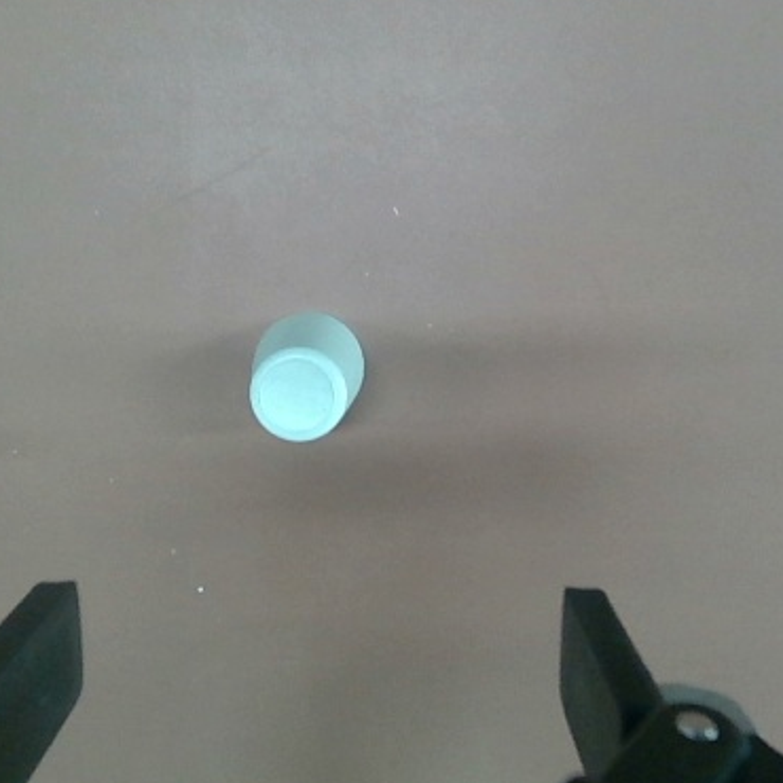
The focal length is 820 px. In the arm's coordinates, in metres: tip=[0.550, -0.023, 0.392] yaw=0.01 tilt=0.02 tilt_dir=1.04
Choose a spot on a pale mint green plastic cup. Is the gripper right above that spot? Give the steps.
Pale mint green plastic cup: pixel (310, 360)
Where the gripper would land: (357, 341)
Gap right in the picture ≈ -0.026 m
Gap up in the picture ≈ -0.001 m
Picture right, in the arm's axes = (cos(yaw), sin(yaw)) = (cos(0.01), sin(0.01)) = (1.000, 0.010)
Picture up, in the arm's axes = (-sin(yaw), cos(yaw)) = (-0.010, 1.000)
Move = gap right · picture right + gap up · picture up = -0.026 · (1.000, 0.010) + (-0.001) · (-0.010, 1.000) = (-0.026, -0.001) m
Target = tip + move = (0.550, -0.023) + (-0.026, -0.001) = (0.524, -0.024) m
Distance to move = √((-0.026)² + (-0.001)²) = 0.026 m
Lined up (within 0.02 m)? 0.026 ≥ 0.02, so no
